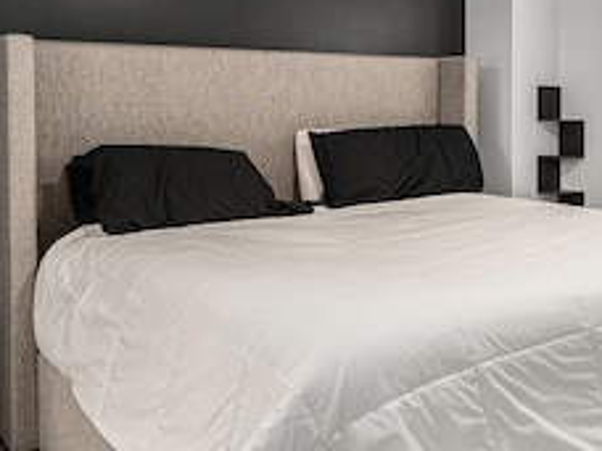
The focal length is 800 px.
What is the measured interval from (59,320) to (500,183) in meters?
2.55

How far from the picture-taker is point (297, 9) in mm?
4090

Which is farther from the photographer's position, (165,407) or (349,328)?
(165,407)

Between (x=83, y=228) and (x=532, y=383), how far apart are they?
203 centimetres

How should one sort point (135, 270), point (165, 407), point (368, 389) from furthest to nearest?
point (135, 270) → point (165, 407) → point (368, 389)

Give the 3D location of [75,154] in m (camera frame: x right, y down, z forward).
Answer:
(-0.86, -0.30, 3.46)

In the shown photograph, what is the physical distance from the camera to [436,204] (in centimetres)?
364

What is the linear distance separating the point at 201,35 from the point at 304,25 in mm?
571

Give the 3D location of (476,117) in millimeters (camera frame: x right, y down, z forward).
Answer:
(1031, -632, 4553)

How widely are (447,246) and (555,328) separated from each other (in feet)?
2.55

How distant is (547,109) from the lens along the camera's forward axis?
4.43 m

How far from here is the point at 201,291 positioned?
210 centimetres

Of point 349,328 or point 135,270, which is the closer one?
point 349,328

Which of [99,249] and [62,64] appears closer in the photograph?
[99,249]

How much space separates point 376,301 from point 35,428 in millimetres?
1894

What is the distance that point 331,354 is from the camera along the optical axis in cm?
157

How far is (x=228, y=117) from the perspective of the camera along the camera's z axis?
3.78 m

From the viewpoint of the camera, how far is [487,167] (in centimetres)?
458

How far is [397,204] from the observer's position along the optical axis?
12.2ft

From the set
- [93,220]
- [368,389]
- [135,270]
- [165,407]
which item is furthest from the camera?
[93,220]

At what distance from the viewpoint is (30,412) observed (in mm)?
3239

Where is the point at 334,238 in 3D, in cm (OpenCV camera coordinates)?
(13, 4, 281)

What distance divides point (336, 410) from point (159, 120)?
2.32 m
